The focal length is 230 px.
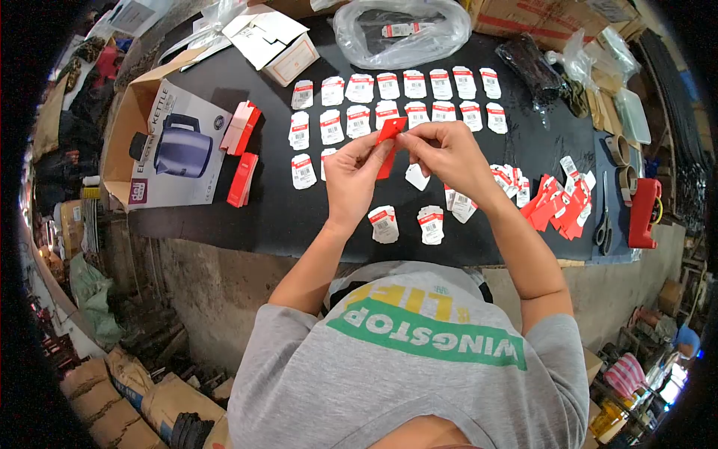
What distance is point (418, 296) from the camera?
10.19 inches

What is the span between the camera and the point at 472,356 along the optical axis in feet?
0.60

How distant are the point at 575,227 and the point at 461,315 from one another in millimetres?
377

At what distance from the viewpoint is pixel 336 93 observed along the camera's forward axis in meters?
0.38

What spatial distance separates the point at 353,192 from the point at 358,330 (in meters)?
0.15

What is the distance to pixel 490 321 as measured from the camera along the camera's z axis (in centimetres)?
22.4

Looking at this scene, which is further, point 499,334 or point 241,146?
point 241,146

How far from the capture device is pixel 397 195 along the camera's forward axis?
394mm

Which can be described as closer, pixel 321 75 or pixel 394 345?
pixel 394 345

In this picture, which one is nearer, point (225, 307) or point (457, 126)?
point (457, 126)

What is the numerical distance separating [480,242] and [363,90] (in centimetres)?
35.7

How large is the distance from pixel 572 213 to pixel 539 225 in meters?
0.10

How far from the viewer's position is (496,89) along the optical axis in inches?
13.72

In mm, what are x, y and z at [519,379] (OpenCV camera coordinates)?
(146, 155, 150)

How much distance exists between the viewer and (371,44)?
37.1 centimetres

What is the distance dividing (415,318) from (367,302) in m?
0.06

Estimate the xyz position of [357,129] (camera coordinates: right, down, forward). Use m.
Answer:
(-0.025, -0.164, 0.386)

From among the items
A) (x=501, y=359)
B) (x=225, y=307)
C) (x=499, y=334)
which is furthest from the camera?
(x=225, y=307)

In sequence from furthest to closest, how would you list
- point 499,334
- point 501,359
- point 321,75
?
point 321,75
point 499,334
point 501,359

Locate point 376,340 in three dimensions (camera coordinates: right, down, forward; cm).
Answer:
(0.5, 11.6, 20.4)

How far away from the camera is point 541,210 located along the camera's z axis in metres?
0.36

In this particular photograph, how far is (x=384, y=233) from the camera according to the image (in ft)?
1.31

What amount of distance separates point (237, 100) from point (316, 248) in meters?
0.42
